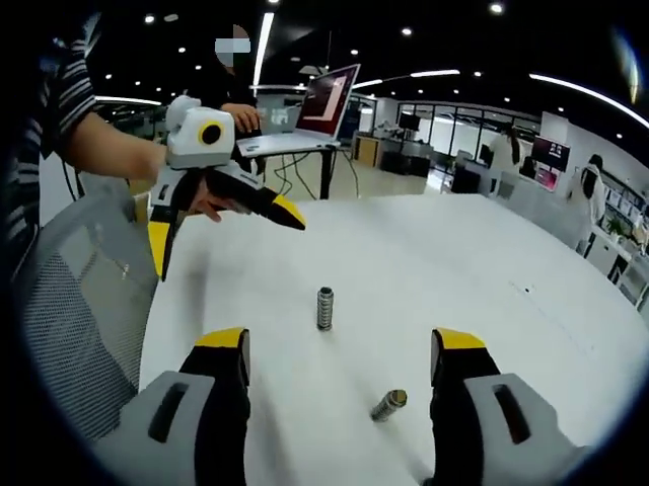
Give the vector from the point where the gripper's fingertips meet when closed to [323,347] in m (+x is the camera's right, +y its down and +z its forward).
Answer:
(-0.013, 0.048, 0.076)

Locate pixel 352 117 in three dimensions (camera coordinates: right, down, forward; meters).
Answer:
(0.509, -3.219, 4.971)

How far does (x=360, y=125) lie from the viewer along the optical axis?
5135 mm

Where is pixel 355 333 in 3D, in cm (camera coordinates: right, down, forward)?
(2.5, 10.2, 22.0)

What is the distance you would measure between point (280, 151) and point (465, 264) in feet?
1.606

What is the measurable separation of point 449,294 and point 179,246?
18.89 inches

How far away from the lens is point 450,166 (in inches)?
178.63

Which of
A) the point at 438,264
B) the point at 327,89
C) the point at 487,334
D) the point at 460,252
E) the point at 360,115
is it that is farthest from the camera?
the point at 360,115

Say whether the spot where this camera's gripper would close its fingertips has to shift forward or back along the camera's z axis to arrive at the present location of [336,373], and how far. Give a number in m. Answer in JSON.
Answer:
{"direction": "forward", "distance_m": 0.051}

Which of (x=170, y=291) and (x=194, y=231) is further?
(x=194, y=231)

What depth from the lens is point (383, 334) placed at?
0.719ft

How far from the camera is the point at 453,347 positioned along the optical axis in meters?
0.079

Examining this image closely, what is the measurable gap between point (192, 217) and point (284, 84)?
18.813 feet

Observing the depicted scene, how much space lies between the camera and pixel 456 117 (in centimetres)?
421.9

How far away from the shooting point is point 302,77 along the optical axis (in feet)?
14.222

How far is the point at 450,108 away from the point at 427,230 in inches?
232.52

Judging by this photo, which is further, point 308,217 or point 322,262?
point 308,217

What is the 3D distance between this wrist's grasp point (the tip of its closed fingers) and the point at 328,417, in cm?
8.7

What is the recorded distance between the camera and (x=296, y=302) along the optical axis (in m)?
0.258

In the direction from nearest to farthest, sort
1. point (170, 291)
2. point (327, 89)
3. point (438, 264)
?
point (170, 291)
point (438, 264)
point (327, 89)

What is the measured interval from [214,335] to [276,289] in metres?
0.189

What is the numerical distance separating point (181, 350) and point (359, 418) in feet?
0.631

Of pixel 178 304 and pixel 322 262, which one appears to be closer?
pixel 178 304

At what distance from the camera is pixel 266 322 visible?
22.4 cm

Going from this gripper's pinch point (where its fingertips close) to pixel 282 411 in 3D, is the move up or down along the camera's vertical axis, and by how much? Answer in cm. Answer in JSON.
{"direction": "down", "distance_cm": 8.3}

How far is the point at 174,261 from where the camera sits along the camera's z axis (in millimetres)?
300

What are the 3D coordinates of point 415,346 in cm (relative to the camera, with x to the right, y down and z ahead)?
(9.0, 11.6, 20.3)
